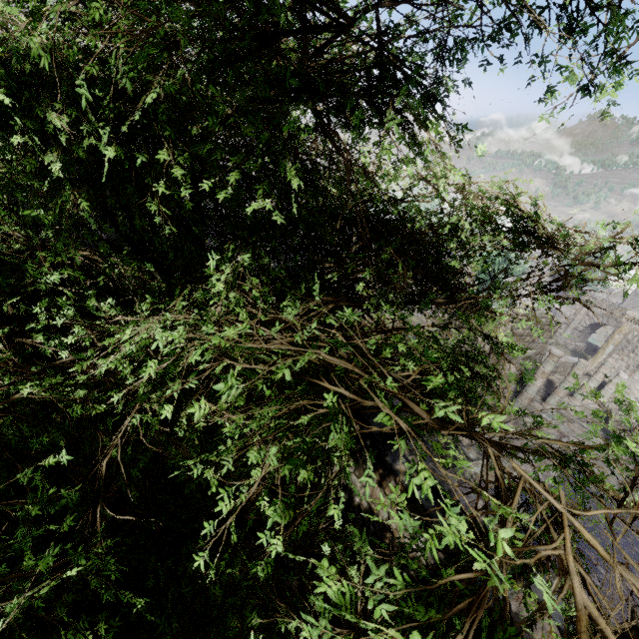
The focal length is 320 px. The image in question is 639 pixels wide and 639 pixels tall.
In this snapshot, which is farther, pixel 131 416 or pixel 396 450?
pixel 396 450

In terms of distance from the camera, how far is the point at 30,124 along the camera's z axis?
2.40 meters

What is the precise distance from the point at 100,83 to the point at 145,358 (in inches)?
114

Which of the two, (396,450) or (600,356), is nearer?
(396,450)

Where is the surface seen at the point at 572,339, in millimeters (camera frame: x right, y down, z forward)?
(28618, 2314, 36125)

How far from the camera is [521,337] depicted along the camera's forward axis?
59.3 feet

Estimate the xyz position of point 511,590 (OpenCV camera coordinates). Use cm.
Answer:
(230, 324, 382)

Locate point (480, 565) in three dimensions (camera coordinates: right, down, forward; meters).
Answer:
(0.47, 0.71, 0.92)

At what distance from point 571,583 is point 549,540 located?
188mm

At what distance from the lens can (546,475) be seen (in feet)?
42.4

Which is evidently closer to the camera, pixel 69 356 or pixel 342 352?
pixel 342 352

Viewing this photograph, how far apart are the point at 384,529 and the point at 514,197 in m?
5.53

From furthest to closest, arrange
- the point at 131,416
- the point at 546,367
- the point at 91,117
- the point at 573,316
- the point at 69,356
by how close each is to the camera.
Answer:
the point at 573,316 → the point at 546,367 → the point at 69,356 → the point at 131,416 → the point at 91,117

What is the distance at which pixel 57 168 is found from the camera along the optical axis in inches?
88.0

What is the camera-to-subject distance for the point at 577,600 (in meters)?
1.02

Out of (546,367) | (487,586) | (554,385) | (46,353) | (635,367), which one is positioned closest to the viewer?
(487,586)

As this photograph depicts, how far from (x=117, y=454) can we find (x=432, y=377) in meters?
2.74

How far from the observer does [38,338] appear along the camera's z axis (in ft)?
12.2

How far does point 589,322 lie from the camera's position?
34719mm

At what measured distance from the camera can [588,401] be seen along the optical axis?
829 inches

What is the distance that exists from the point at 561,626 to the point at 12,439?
465 inches

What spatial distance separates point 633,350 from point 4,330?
114 feet

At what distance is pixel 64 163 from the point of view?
2336 millimetres
